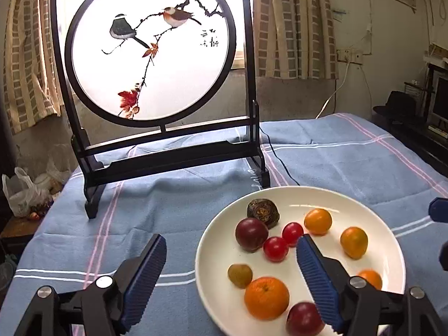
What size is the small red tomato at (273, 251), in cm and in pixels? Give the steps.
Physical size ≈ 3.1 cm
Opposite edges: (269, 260), (281, 237)
Apparent size = √((281 - 269)² + (260 - 237)²) = 26 px
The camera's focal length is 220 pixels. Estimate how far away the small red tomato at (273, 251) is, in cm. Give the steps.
Depth = focal length × physical size / apparent size = 220 × 3.1 / 26 = 26.2 cm
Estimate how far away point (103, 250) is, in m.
0.289
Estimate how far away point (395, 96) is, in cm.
94.6
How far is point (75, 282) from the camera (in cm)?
23.5
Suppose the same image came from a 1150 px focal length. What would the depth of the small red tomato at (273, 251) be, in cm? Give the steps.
Depth = focal length × physical size / apparent size = 1150 × 3.1 / 26 = 137.1 cm
